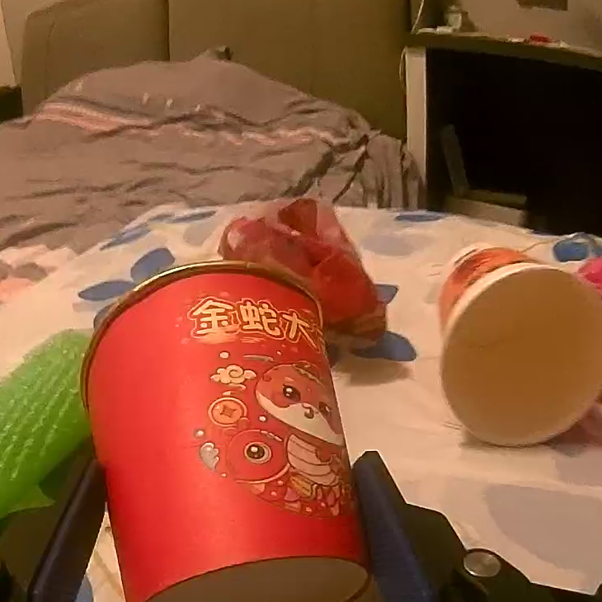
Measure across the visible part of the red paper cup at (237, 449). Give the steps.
True size ≈ 5.4 cm
Edges: (104, 474), (343, 430)
Apparent size = √((343 - 104)² + (474 - 430)²) = 243 px
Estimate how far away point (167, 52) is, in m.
1.66
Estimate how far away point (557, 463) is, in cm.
16.5
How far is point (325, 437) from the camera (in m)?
0.10
